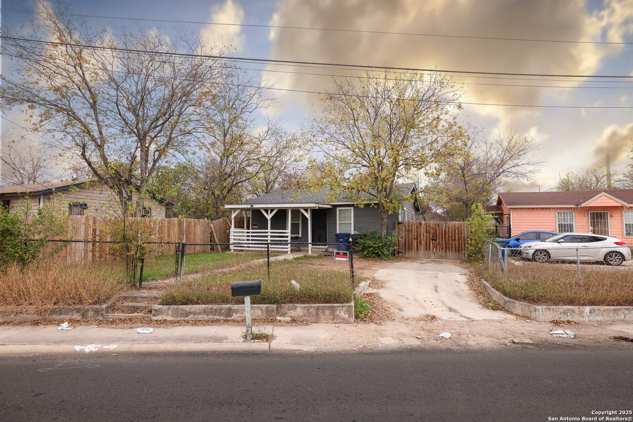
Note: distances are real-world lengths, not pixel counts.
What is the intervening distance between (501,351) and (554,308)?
2.57 meters

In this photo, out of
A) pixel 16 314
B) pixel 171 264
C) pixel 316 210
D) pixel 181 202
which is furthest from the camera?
pixel 181 202

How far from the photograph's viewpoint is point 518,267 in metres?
10.3

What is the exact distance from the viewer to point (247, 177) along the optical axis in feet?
88.5

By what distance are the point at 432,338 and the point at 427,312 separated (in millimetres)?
1855

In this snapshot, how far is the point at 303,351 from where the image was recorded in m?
5.31

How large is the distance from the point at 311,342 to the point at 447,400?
252cm

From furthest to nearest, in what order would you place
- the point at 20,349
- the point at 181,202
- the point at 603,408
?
the point at 181,202 > the point at 20,349 > the point at 603,408

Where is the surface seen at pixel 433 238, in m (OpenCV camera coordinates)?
(5.82, 1.37, 17.52)

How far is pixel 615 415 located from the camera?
10.9 ft

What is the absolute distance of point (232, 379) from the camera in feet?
13.9

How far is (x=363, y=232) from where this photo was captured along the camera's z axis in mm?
18578

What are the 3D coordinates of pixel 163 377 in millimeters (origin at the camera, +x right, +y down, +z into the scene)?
(-1864, 2023, 4289)

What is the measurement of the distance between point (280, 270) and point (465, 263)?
9278 millimetres

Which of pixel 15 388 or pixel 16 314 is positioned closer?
pixel 15 388

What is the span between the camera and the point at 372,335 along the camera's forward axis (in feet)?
20.0

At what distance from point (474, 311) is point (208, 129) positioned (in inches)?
656

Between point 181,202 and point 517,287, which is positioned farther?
point 181,202

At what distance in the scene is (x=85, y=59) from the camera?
1565cm

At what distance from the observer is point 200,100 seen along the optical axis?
17.8 metres

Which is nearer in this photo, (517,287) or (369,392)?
(369,392)

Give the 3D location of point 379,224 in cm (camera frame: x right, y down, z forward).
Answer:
(342, 73, 1914)

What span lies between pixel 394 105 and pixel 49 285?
1435 centimetres
